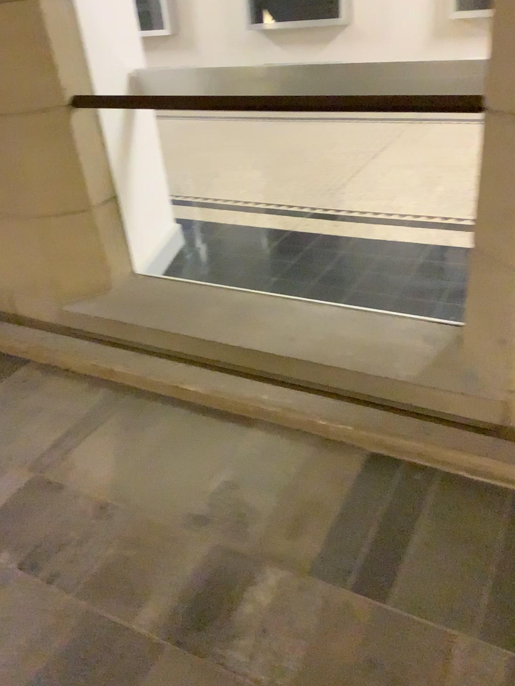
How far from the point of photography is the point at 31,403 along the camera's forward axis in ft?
7.66

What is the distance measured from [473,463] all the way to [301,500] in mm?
511

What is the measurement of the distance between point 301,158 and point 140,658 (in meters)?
3.84

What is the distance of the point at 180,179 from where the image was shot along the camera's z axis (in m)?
4.58

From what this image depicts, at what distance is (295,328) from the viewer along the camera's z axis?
235 centimetres

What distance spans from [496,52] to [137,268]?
1.82 meters

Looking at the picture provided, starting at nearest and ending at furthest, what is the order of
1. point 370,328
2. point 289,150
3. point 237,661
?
point 237,661 → point 370,328 → point 289,150

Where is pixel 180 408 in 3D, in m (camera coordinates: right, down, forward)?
(-0.28, 0.24, 2.22)

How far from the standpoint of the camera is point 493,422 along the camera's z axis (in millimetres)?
1940

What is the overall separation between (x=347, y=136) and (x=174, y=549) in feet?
13.0

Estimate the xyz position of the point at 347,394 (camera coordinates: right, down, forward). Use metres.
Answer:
(0.32, 0.18, 2.19)

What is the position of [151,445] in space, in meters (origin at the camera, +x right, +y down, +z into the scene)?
(-0.35, 0.35, 2.05)

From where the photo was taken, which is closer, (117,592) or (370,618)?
(370,618)

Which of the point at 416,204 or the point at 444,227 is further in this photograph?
the point at 416,204

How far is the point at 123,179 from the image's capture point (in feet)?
8.84

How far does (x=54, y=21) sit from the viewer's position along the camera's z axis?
220 cm

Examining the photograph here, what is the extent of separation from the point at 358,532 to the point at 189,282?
4.90ft

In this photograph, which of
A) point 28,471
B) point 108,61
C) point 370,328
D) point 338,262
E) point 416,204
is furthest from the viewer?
point 416,204

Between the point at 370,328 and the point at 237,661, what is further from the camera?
the point at 370,328

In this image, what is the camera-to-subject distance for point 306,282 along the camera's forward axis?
9.54 feet

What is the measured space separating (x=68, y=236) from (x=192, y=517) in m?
1.42

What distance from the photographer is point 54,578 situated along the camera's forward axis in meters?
1.63

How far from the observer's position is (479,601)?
4.81ft
